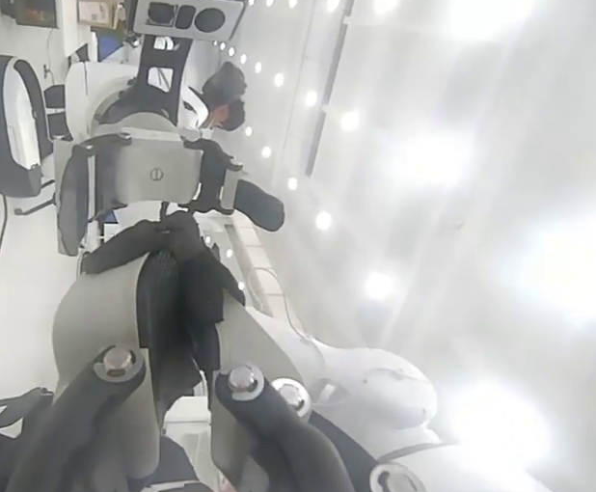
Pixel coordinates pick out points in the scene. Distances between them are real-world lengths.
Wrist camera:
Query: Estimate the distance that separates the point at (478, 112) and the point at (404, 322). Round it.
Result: 2.4 m
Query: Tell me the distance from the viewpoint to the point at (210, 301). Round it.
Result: 0.1 m
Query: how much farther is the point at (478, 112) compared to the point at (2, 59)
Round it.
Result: 3.2 m
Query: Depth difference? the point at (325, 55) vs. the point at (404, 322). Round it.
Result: 0.9 m
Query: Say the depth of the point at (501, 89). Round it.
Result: 5.0 m
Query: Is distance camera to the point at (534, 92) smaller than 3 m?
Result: No
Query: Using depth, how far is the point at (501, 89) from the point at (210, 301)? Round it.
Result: 5.5 m
